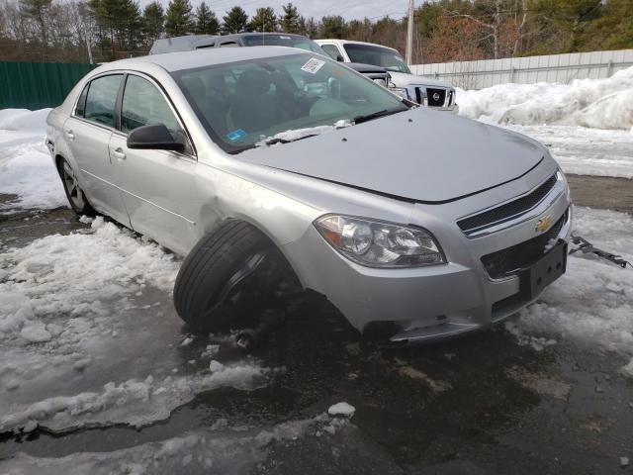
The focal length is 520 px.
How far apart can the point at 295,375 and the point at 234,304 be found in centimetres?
54

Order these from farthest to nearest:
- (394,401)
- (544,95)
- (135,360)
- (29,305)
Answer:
1. (544,95)
2. (29,305)
3. (135,360)
4. (394,401)

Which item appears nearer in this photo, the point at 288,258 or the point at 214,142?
the point at 288,258

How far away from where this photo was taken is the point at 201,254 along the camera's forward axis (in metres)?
2.84

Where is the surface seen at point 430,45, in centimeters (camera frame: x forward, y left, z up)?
(4094, -906, 1526)

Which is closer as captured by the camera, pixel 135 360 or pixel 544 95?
pixel 135 360

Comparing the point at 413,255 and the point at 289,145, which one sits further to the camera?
the point at 289,145

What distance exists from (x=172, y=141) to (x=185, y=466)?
1854mm

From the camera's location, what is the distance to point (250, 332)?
2852 mm

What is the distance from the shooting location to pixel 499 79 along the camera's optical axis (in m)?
21.4

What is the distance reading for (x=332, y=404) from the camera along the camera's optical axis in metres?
2.42

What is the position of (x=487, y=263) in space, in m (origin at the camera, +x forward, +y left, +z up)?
(2.31, -0.76, -0.12)

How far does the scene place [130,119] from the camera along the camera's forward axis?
391 cm

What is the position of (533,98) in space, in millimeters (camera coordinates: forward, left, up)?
(13734, -5776, 3697)

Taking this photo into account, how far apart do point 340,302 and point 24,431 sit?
155 cm

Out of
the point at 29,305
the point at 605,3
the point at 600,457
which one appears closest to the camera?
the point at 600,457

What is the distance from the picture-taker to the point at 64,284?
3.78 m

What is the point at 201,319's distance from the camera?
115 inches

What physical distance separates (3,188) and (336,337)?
610 cm

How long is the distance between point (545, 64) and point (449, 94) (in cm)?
1329

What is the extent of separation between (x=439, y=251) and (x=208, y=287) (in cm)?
127

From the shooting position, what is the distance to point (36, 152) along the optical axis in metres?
8.54

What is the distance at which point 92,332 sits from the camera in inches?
124
